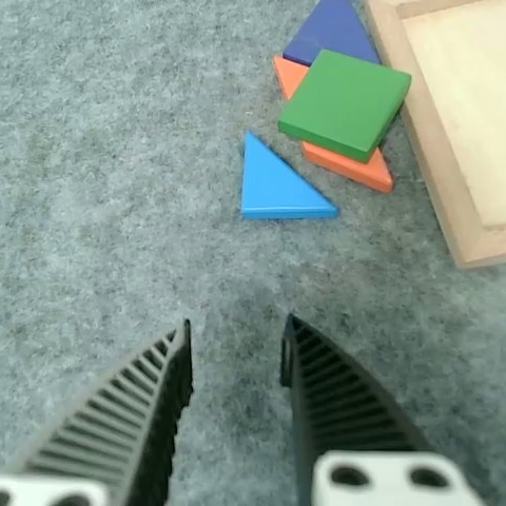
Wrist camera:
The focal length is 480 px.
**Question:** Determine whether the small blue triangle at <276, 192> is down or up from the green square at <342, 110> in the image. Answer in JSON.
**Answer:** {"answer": "down"}

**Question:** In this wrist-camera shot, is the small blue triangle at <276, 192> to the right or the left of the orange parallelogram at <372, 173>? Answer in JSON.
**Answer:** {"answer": "left"}

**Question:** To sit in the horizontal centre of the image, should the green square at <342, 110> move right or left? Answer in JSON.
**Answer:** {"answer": "left"}

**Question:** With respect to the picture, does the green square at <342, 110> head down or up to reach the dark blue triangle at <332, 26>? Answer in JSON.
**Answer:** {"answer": "up"}

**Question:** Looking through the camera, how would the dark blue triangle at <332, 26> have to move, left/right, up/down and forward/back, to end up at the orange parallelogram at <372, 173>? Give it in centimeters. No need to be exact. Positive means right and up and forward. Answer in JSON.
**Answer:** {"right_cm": 1, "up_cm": -6, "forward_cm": -3}

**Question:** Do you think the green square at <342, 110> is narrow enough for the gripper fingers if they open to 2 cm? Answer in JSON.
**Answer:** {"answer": false}

